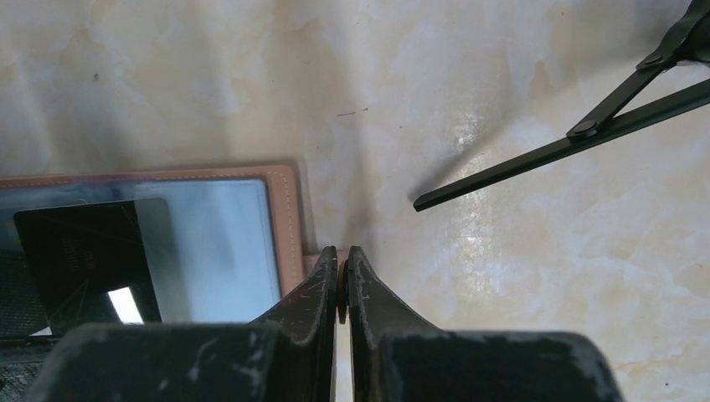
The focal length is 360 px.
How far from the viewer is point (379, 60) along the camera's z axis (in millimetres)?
138

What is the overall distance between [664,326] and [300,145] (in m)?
0.18

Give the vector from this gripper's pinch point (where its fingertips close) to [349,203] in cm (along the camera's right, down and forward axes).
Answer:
(0.2, -2.0, 0.6)

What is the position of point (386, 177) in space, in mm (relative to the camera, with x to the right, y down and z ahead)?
(13, -11, 151)

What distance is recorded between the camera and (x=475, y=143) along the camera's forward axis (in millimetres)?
145

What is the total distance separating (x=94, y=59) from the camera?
14.3cm

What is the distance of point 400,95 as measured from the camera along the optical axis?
141mm

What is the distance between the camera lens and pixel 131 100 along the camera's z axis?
0.482 feet

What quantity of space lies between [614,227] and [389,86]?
11.2 centimetres

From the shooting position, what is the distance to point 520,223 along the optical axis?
0.504 feet

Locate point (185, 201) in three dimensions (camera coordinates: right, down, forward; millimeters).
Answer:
(-73, -1, 155)

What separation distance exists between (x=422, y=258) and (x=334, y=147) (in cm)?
6.2

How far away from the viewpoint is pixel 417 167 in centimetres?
14.9

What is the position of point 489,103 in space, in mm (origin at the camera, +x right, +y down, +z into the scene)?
(52, -39, 141)

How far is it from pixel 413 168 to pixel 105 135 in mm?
130

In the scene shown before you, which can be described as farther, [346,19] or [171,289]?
[171,289]

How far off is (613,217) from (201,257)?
0.18 m

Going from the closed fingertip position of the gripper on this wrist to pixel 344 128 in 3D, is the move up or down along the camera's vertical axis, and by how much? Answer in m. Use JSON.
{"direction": "up", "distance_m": 0.051}

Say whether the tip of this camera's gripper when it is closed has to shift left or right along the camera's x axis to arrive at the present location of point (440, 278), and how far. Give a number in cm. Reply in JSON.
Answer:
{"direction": "right", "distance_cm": 4.2}

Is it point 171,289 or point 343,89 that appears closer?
point 343,89

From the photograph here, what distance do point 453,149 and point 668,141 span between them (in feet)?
0.28

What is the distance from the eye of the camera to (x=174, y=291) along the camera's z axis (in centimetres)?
16.7

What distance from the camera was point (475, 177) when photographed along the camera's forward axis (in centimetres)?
13.2

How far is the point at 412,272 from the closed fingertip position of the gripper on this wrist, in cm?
3.4

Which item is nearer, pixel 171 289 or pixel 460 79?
pixel 460 79
